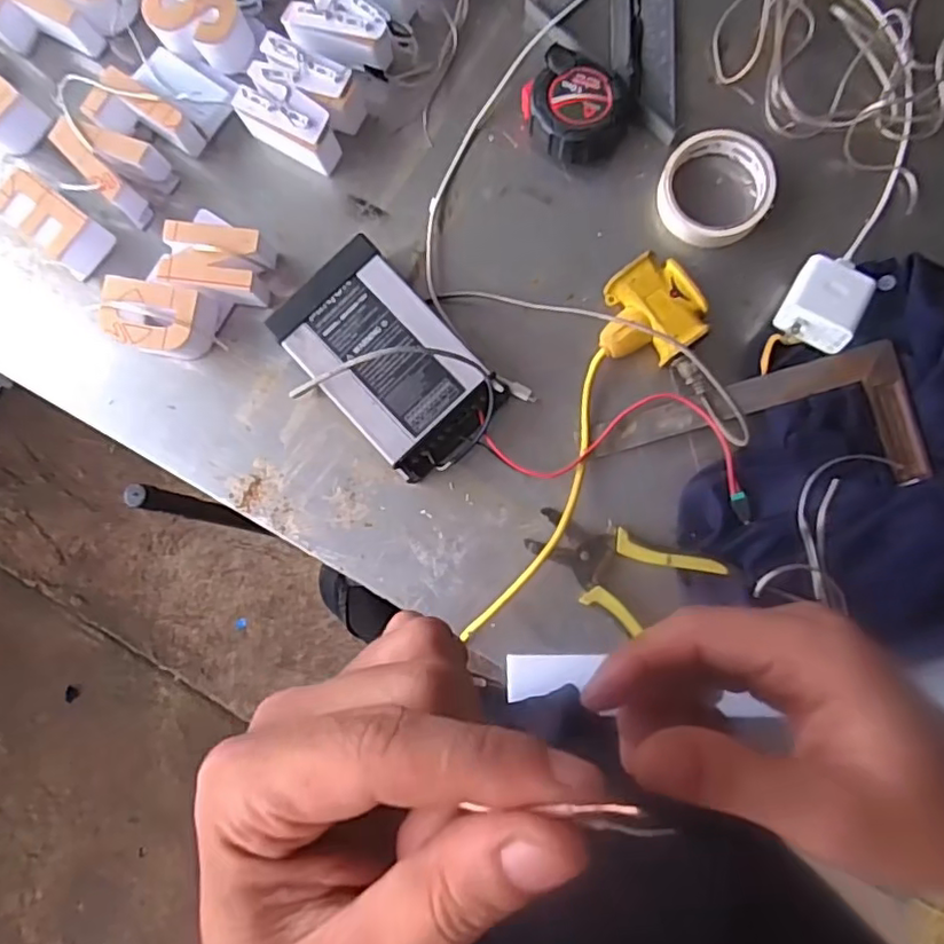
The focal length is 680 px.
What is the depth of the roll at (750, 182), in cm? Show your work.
Edge pixels: (656, 188), (777, 188)
True span ~ 10.1 cm
Apparent span = 777 - 656 = 121 px
Distance from the camera = focal length * true span / apparent span = 680 * 10.1 / 121 = 56.8 cm
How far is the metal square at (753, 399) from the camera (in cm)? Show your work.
Edge pixels: (598, 455), (900, 367)
True span ~ 25.0 cm
Apparent span = sqrt((900 - 598)**2 + (455 - 367)**2) = 315 px
Distance from the camera = focal length * true span / apparent span = 680 * 25.0 / 315 = 54.0 cm
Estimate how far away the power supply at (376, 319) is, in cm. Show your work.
Edge pixels: (312, 276), (469, 449)
True span ~ 19.4 cm
Apparent span = sqrt((469 - 312)**2 + (449 - 276)**2) = 234 px
Distance from the camera = focal length * true span / apparent span = 680 * 19.4 / 234 = 56.4 cm
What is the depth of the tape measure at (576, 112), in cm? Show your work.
Edge pixels: (525, 84), (620, 139)
True span ~ 9.4 cm
Apparent span = sqrt((620 - 525)**2 + (139 - 84)**2) = 110 px
Distance from the camera = focal length * true span / apparent span = 680 * 9.4 / 110 = 58.1 cm
